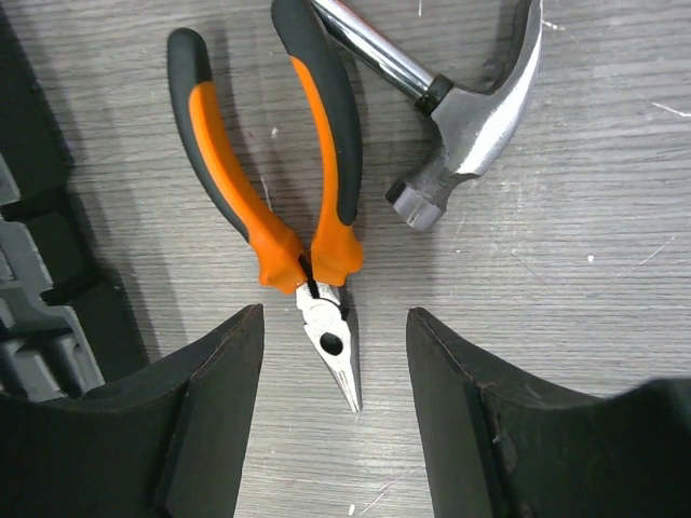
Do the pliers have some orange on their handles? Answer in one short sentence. Yes, the pliers' handles are partly orange.
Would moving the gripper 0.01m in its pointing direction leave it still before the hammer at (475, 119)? Yes.
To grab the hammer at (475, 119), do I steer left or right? Right.
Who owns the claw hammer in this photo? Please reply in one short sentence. I can't tell who owns the hammer from a photo.
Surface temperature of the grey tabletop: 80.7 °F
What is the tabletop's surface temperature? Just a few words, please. 80.7 °F
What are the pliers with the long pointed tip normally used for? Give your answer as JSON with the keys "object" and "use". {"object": "needle-nose pliers", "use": "gripping, bending and holding wire or small parts"}
